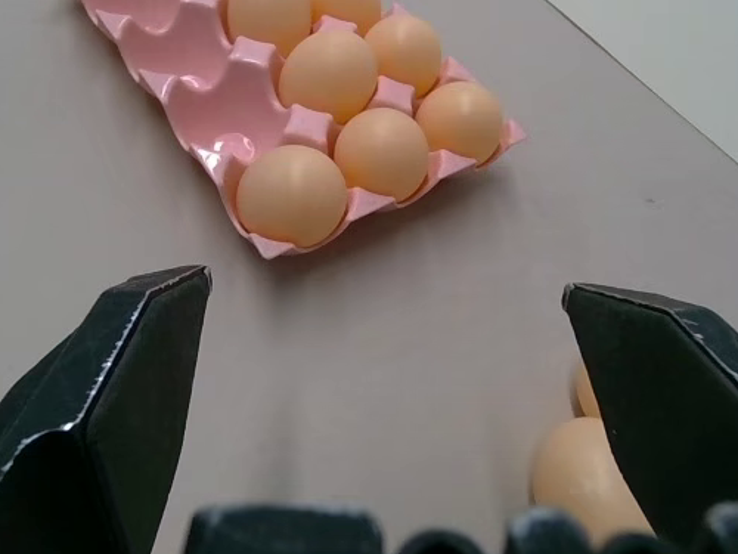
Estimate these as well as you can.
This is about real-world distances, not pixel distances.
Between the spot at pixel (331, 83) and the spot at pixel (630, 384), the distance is 18.6cm.
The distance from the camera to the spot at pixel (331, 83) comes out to 23.6cm.
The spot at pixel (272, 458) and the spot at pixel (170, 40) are 19.3cm apart.
